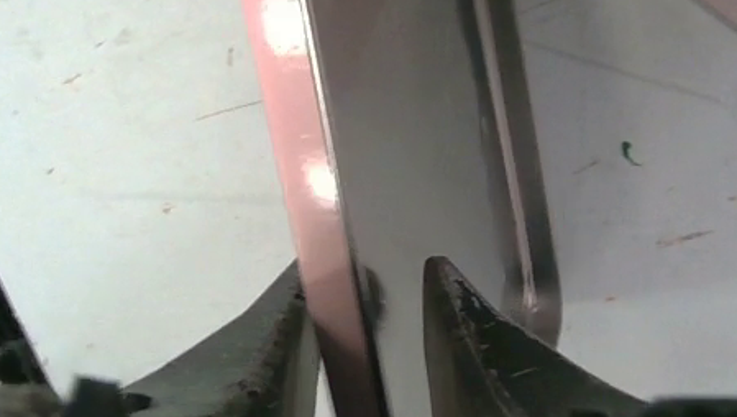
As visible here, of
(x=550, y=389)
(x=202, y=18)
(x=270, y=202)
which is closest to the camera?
(x=550, y=389)

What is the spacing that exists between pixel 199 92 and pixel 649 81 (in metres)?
0.174

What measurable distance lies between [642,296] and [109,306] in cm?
22.0

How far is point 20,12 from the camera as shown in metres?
0.249

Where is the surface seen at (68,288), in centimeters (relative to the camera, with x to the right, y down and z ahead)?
(-11.8, 3.1, 27.8)

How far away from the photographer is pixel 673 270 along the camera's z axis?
299 millimetres

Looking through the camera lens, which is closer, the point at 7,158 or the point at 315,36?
the point at 315,36

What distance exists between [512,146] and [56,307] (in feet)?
0.626

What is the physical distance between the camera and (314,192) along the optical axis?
0.347 ft

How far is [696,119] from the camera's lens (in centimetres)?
28.2

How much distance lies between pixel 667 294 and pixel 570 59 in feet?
0.364

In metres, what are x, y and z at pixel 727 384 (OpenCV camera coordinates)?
(0.161, 0.079, 0.317)

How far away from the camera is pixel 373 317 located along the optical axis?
0.382ft

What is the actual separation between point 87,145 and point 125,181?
1.9 cm

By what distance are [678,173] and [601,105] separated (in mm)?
45

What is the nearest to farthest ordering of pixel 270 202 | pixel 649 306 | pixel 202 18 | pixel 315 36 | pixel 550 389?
pixel 550 389 → pixel 315 36 → pixel 202 18 → pixel 270 202 → pixel 649 306

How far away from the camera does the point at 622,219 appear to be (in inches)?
11.46

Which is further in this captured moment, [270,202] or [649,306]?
[649,306]

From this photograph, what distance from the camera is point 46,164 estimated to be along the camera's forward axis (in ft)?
0.867

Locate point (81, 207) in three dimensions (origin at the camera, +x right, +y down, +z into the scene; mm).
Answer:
(-110, 0, 270)

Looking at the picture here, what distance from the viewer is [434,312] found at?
0.119 metres

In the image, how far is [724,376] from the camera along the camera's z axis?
1.035 ft

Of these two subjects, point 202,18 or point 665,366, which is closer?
point 202,18
